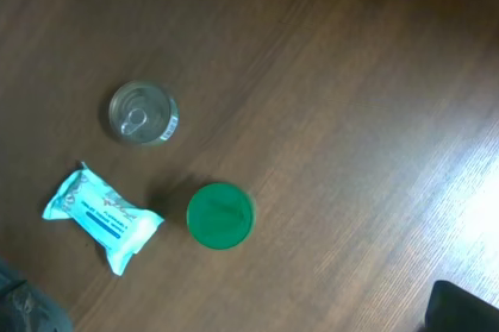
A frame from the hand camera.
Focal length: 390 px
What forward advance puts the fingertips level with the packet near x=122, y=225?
0.30 m.
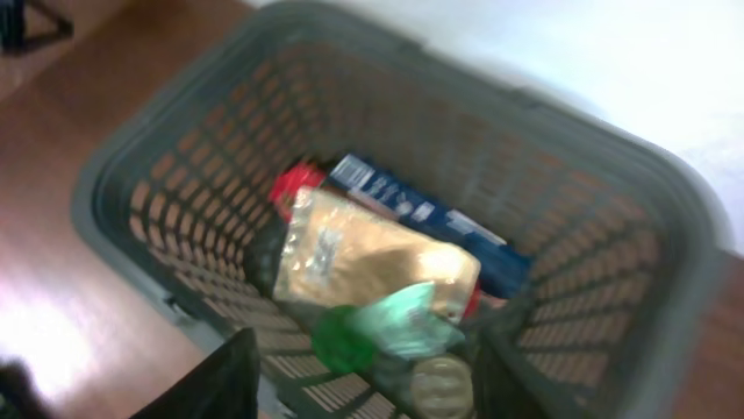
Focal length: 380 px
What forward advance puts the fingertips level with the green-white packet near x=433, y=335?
0.23 m.
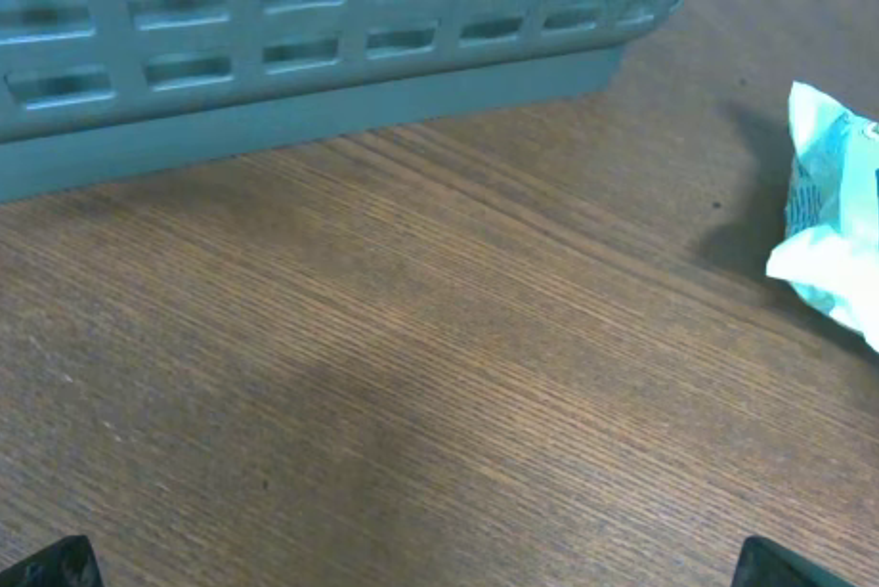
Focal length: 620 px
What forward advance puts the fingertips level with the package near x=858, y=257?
0.14 m.
